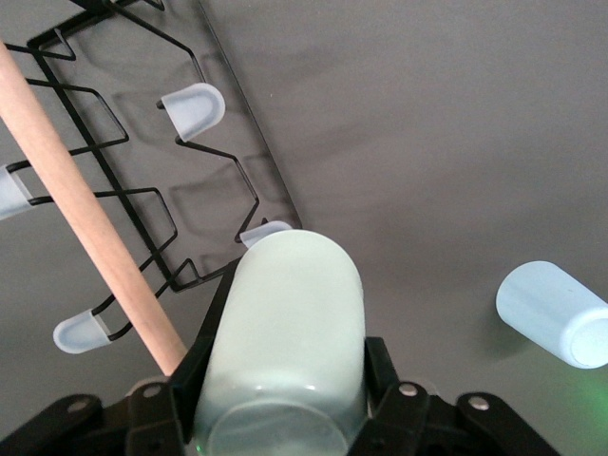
### How far does the mint cup at pixel (286, 352) sit from the surface at (186, 383)? Measure in cm.
3.6

### How far does the surface at (14, 321) sit from the surface at (354, 63)? Measure in cm.
38.4

### How far does the surface at (61, 358) sit from the surface at (329, 371)? Measure in cm.
34.8

### How far does the surface at (82, 201) sit from the surface at (61, 25)? Measure in cm.
22.0

